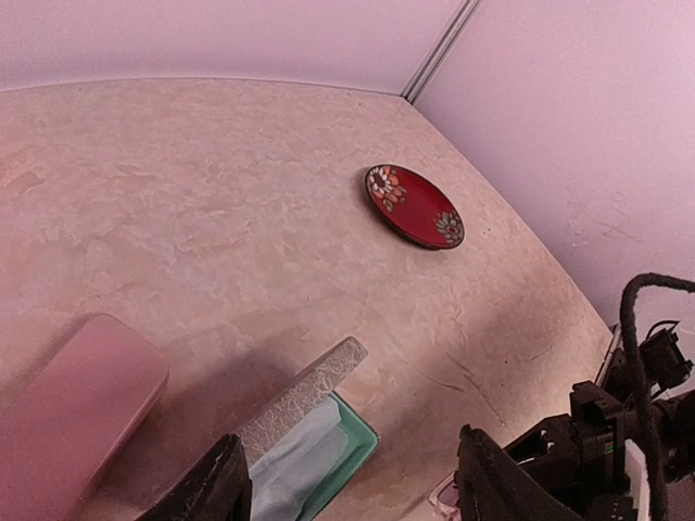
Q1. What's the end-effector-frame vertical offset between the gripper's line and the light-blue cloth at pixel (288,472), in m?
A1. Down: 0.146 metres.

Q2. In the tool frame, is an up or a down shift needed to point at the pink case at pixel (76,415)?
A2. Down.

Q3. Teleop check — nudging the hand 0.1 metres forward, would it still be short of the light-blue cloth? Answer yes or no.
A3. No.

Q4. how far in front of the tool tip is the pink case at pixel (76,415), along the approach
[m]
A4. 0.054 metres.

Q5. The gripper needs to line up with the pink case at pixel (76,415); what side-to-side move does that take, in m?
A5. Left: 0.161 metres.

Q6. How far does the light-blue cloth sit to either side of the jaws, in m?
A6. Left: 0.042 metres.

